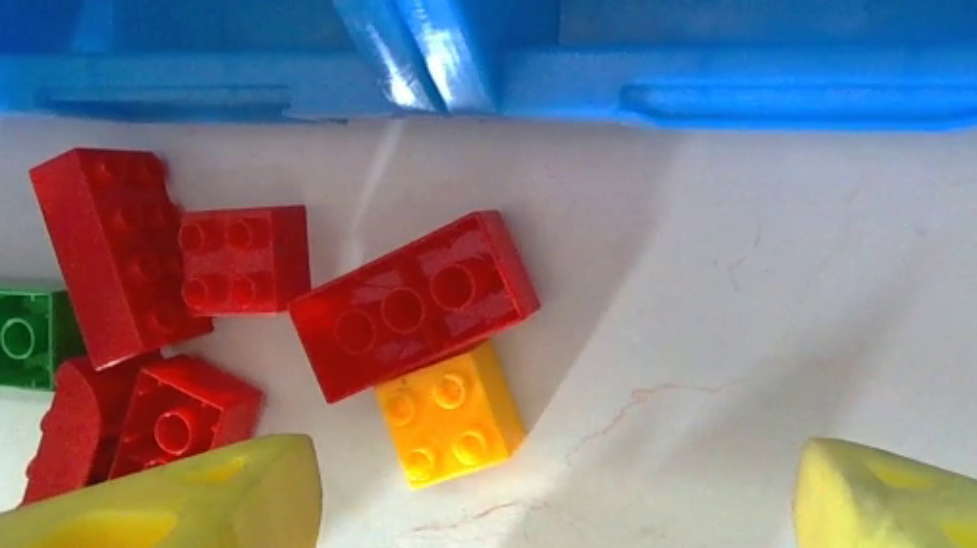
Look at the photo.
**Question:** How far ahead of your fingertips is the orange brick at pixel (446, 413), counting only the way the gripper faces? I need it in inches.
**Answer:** 4 in

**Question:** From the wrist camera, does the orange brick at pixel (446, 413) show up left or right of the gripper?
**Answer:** Left

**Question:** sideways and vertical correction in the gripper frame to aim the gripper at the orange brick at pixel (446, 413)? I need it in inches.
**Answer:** 1 in to the left, then 3 in down

